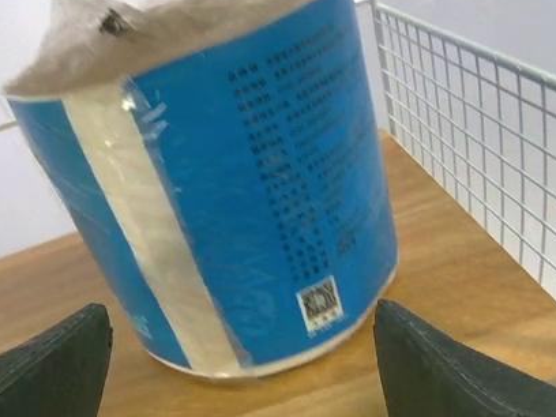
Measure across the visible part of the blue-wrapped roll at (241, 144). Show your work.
Real size ≈ 9.5 cm
Endpoints: (66, 207), (371, 99)
Apparent size = √((371 - 66)² + (207 - 99)²) = 324 px
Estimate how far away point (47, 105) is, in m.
0.131
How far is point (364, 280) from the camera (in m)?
0.173
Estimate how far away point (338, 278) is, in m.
0.164
